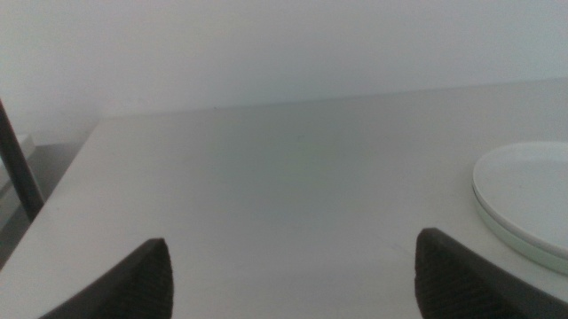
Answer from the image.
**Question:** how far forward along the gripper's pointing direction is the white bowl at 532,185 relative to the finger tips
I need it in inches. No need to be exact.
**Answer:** 11 in

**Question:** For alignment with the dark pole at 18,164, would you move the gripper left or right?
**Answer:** left

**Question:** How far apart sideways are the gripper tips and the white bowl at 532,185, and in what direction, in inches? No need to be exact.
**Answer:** 10 in to the right

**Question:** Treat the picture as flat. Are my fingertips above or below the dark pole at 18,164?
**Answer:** below

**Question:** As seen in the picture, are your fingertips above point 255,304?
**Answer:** yes

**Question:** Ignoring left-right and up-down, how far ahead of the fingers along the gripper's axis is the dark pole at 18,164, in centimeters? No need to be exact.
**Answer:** 27 cm

